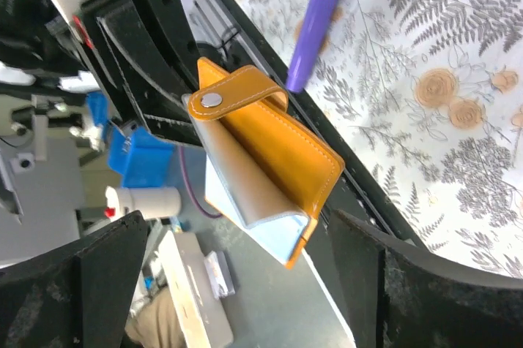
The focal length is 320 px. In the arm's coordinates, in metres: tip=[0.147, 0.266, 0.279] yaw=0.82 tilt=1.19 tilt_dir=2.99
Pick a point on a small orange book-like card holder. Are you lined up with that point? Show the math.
Small orange book-like card holder: pixel (273, 167)
Where the gripper would land if it went straight down: (308, 208)
Error right in the image ~ -0.013 m
Error up in the image ~ 0.023 m
Image right, in the arm's axes = (cos(yaw), sin(yaw)) = (cos(0.82), sin(0.82)) = (0.682, 0.731)
Image up, in the arm's axes = (-sin(yaw), cos(yaw)) = (-0.731, 0.682)
Move = error right * image right + error up * image up = -0.013 * (0.682, 0.731) + 0.023 * (-0.731, 0.682) = (-0.026, 0.006) m
Target = tip + move = (0.147, 0.266) + (-0.026, 0.006) = (0.121, 0.272) m
Length of the move = sqrt((-0.026)**2 + 0.006**2) = 0.027 m
Lined up (within 0.02 m)? 0.027 >= 0.02, so no
